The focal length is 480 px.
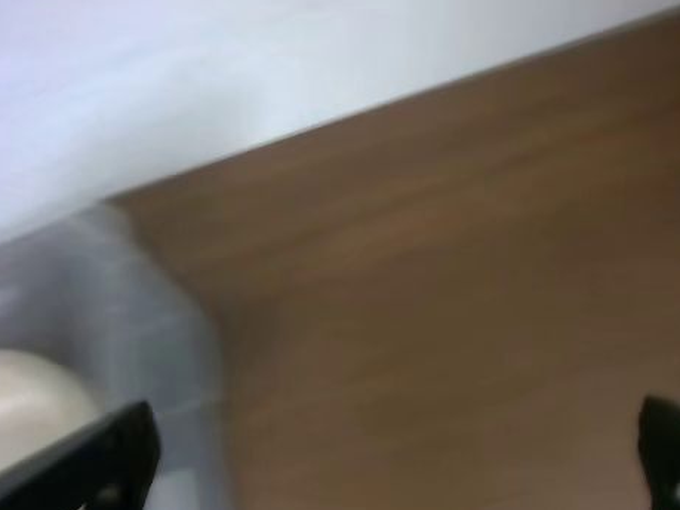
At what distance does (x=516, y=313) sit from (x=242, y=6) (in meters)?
0.287

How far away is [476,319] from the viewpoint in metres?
0.331

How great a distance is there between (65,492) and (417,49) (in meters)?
0.394

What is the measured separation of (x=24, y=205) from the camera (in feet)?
1.551

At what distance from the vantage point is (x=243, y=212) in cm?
42.4

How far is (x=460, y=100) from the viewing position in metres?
0.415

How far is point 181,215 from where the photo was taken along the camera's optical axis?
0.442m

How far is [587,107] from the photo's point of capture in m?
0.378

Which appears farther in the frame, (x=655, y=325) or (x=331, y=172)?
(x=331, y=172)

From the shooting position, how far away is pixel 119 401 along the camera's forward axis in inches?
14.85

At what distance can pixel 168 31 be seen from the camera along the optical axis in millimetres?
349

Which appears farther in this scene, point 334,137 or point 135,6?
point 334,137

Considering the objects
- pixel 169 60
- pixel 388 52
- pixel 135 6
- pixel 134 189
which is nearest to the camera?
pixel 135 6

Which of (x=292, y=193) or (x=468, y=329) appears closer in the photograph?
(x=468, y=329)

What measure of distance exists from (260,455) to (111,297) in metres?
0.190

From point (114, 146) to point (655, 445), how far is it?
0.446m

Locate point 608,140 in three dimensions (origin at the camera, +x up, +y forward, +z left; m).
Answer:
(0.091, 0.361, -0.213)

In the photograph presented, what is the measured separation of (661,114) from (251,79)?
33.0 centimetres

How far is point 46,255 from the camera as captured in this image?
1.498 ft

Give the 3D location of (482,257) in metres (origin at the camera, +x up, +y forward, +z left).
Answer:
(-0.002, 0.348, -0.106)

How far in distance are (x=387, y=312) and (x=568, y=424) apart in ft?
0.460

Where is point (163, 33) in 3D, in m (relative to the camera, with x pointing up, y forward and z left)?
(0.157, 0.350, 0.123)

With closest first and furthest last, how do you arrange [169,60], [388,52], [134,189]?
1. [169,60]
2. [388,52]
3. [134,189]
